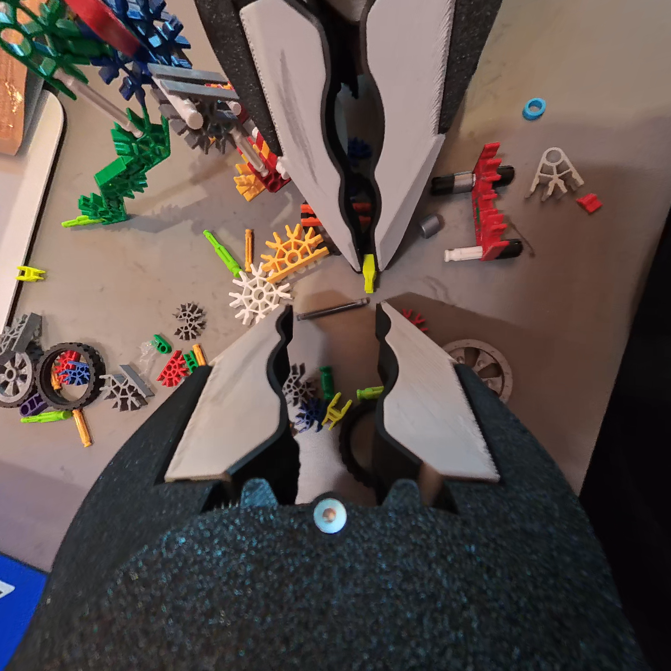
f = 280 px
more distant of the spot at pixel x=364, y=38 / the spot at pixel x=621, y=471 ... the spot at pixel x=621, y=471
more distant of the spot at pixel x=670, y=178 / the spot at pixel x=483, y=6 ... the spot at pixel x=670, y=178
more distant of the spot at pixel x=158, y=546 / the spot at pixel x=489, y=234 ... the spot at pixel x=489, y=234
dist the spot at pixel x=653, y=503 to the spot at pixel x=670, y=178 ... 145 mm
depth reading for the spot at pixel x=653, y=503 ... 115 mm
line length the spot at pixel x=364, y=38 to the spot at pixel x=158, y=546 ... 136 mm
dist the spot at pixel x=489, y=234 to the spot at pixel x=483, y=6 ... 73 mm
